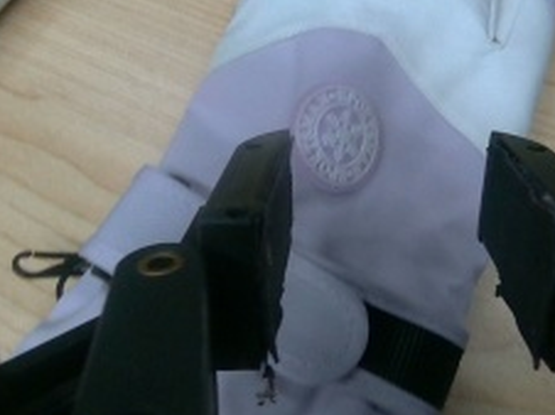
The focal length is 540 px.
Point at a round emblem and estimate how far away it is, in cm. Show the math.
Location: (340, 138)
Edge pixels: (336, 87), (336, 187)
Size in the image = 187 - 87 = 100 px
Physical size ≈ 2.9 cm
Distance from the camera = focal length × physical size / size in the image = 540 × 2.9 / 100 = 15.7 cm
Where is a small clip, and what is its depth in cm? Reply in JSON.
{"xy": [40, 263], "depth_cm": 16.3}
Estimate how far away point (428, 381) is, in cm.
13.7
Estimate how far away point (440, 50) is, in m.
0.166
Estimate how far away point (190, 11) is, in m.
0.207
